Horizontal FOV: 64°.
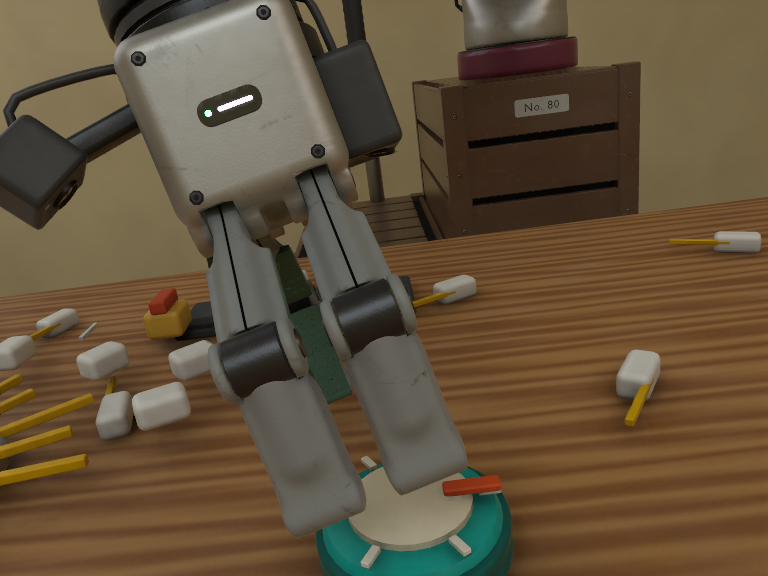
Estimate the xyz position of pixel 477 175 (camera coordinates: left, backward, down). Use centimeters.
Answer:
(-12.7, -82.8, -15.2)

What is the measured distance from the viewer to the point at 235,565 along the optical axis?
23.2 centimetres

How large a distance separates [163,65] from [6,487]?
0.239 m

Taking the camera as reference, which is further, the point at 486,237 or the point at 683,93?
the point at 683,93

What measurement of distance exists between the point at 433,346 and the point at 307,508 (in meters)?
0.236

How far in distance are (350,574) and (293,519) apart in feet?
0.157

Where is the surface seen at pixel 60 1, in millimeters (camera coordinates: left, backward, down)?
(1009, -1905, -894)

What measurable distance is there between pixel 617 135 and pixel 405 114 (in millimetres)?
1316

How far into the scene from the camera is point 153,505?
272mm

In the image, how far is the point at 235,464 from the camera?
0.294 metres

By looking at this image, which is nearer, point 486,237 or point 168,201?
point 486,237

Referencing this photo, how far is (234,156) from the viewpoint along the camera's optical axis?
17.8 cm

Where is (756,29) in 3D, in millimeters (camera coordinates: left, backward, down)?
(-1220, -2001, -847)

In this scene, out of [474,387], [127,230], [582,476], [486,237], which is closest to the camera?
[582,476]

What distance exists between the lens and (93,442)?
1.084 feet

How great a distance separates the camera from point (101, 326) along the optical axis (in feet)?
1.655

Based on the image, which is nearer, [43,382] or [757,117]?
[43,382]

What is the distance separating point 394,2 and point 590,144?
4.428 ft

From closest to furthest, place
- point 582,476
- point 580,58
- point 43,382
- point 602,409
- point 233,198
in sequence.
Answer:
point 233,198, point 582,476, point 602,409, point 43,382, point 580,58

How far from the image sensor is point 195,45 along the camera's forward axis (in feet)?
0.574

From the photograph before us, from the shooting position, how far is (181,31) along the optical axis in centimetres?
17.5

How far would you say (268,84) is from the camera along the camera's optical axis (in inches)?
6.99

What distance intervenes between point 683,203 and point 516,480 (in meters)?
2.215
